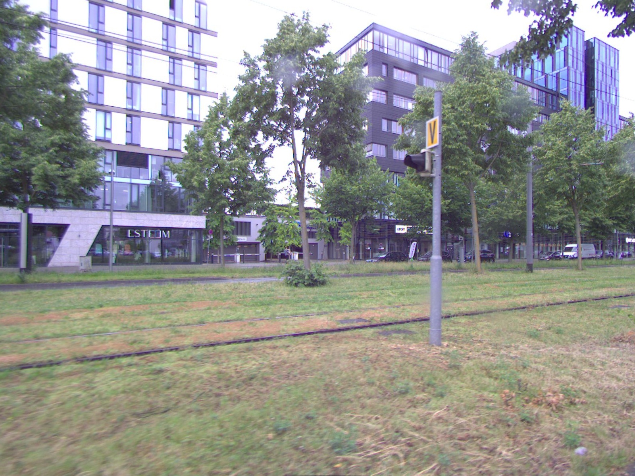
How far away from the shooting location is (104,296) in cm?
953

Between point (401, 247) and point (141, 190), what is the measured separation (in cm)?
3120

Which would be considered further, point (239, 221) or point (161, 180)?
point (239, 221)

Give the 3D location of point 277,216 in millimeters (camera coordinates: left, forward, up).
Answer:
(5398, 53269, 2750)

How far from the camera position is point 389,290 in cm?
1137

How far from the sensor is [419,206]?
110 feet

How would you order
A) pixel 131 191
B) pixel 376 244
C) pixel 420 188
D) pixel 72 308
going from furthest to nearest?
1. pixel 376 244
2. pixel 131 191
3. pixel 420 188
4. pixel 72 308

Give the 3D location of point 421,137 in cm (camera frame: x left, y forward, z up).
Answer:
(-146, 547, 135)

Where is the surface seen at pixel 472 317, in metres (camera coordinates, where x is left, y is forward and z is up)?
(-2.93, 7.26, -1.44)

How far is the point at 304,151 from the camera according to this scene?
1490 centimetres

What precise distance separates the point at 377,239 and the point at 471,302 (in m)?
44.1

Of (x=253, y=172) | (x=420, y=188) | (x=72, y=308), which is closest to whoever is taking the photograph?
(x=72, y=308)

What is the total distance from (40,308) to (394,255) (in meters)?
25.7

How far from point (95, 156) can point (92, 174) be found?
2.44 metres

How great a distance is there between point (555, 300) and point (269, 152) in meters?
10.4

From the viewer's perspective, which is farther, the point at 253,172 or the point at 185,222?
the point at 185,222

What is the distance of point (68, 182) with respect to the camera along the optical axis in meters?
19.2

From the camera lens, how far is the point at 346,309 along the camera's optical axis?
7887 millimetres

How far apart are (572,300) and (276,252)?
48465 millimetres

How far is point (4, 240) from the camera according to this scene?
30852 millimetres

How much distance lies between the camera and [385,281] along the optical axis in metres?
14.2

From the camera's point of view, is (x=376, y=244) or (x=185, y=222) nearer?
(x=185, y=222)

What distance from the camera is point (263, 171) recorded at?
24.2 metres
